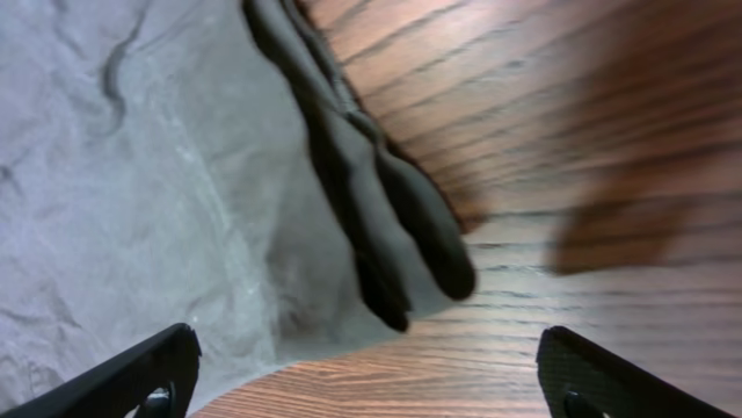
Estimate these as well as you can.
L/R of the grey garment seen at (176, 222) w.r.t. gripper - Left
